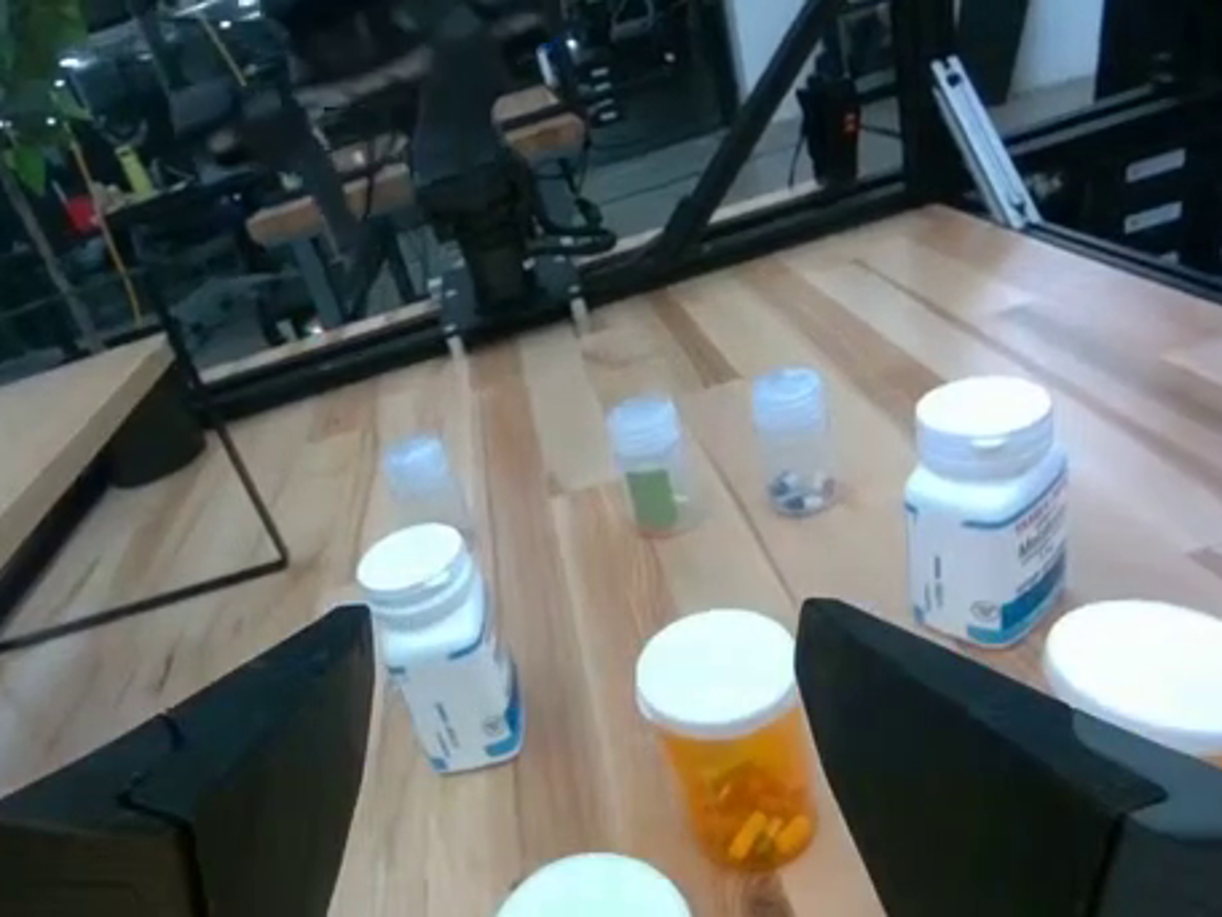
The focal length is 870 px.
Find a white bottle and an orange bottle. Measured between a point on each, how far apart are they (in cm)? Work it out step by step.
White bottle: at (987, 483), depth ≈ 26.9 cm
Orange bottle: at (719, 687), depth ≈ 22.7 cm
Offset in the image plane ≈ 10.9 cm
Depth offset = 26.9 − 22.7 = 4.2 cm
Distance = √(offset in the image plane² + depth offset²) = √(10.9² + 4.2²) = 11.7 cm
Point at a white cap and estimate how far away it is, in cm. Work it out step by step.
Pixel: (593, 910)
Edge pixels: (502, 908), (687, 908)
Size in the image = 687 − 502 = 185 px
Real size ≈ 4.0 cm
Distance = focal length × real size / size in the image = 870 × 4.0 / 185 = 18.8 cm
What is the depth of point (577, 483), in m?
0.483
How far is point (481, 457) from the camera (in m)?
0.550
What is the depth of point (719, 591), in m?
0.368
